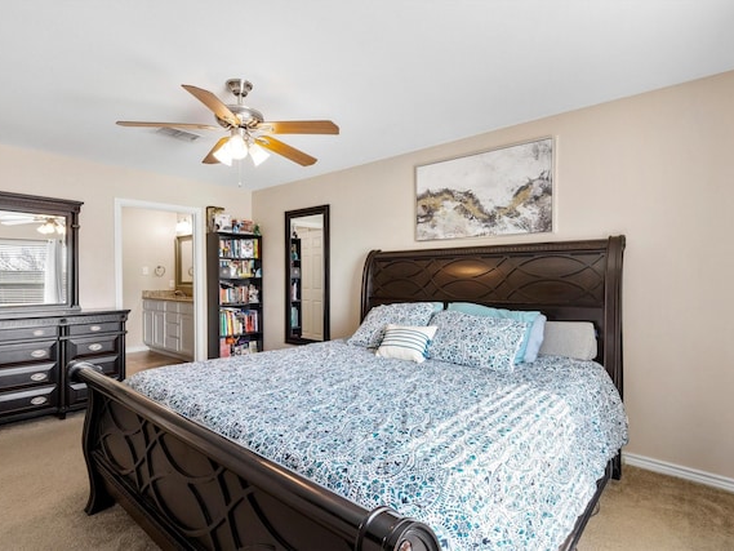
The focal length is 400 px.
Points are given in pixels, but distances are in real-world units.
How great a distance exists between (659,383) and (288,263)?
12.5 ft

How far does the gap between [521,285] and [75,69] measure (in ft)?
10.3

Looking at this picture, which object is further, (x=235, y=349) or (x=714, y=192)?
(x=235, y=349)

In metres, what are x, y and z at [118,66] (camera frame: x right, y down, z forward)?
(-1.40, -1.17, 2.26)

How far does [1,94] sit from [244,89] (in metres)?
1.61

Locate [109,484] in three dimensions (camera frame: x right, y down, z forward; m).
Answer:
(-1.33, 1.08, 2.08)

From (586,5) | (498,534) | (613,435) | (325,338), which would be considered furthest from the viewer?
(325,338)

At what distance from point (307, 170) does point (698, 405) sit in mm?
3884

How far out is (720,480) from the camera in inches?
89.5

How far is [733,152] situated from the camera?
225 centimetres

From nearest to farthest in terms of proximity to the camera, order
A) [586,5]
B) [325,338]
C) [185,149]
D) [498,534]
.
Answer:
[498,534]
[586,5]
[185,149]
[325,338]

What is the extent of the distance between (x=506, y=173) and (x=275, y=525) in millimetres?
2798

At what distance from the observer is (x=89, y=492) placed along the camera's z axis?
2.33 metres

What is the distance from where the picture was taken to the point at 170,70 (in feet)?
7.52

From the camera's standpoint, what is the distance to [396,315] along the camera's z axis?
3155 millimetres

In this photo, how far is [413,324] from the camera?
119 inches

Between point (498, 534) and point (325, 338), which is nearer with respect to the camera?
point (498, 534)

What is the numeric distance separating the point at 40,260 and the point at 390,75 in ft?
11.7

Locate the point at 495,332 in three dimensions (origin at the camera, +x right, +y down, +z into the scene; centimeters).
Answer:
(81, 36, 250)

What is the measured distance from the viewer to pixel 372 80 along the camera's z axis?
2.43 m

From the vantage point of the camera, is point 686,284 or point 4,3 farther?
point 686,284

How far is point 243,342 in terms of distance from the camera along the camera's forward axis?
5154 millimetres

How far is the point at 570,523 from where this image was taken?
55.9 inches
